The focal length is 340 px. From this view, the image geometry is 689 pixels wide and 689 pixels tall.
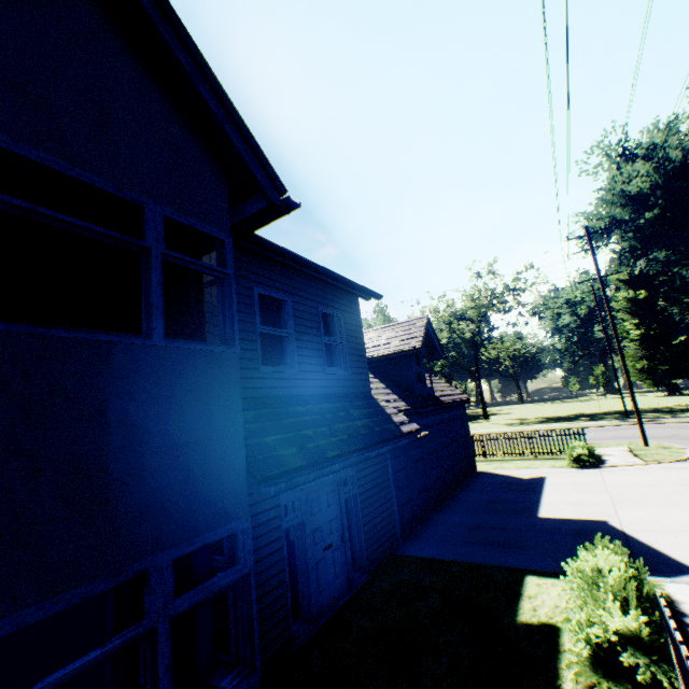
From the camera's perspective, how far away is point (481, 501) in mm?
11898

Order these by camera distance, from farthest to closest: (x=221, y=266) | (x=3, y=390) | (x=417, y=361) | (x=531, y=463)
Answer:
1. (x=531, y=463)
2. (x=417, y=361)
3. (x=221, y=266)
4. (x=3, y=390)

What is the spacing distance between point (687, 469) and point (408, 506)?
10.7m

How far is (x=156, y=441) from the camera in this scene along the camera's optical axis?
128 inches

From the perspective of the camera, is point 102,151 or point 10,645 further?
point 10,645

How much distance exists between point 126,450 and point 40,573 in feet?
3.07

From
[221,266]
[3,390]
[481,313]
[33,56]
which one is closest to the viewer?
[3,390]

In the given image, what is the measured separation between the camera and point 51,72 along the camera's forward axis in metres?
3.14

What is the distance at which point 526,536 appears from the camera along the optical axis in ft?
28.2

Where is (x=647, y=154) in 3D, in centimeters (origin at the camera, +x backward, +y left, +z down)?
(-3650, -3211, -2013)

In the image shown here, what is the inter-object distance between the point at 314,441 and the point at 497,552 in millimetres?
5713

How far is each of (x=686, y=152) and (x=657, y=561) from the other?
182 ft

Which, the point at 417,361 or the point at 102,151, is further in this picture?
the point at 417,361

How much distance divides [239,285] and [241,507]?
3724 mm

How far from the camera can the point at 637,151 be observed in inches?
1555

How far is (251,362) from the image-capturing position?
6.00m

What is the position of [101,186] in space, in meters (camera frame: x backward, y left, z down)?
(-3.31, 2.33, -1.52)

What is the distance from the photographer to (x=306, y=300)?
776 cm

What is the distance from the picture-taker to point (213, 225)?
440cm

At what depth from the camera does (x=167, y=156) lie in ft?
13.2

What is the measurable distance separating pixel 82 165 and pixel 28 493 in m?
2.84

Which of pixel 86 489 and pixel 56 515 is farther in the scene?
pixel 86 489

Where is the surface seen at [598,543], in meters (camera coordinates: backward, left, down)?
(-6.20, -4.57, 3.58)
